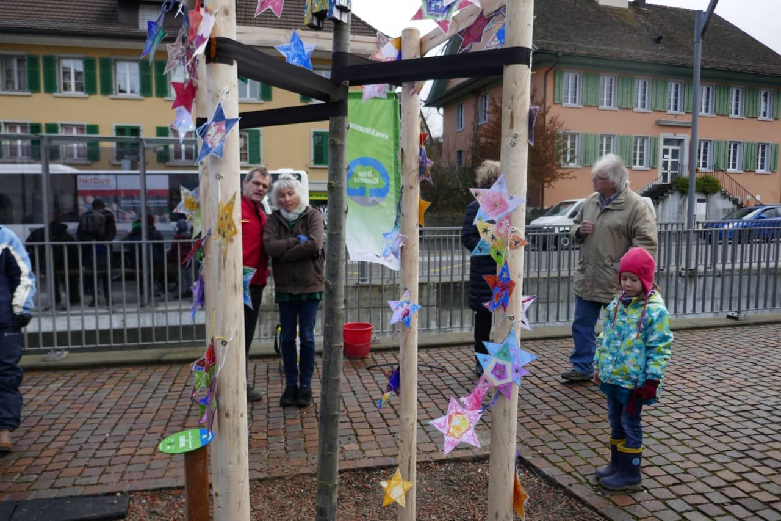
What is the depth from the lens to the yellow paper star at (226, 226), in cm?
213.7
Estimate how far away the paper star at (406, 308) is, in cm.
290.8
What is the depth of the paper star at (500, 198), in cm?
249.6
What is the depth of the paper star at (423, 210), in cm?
299.4
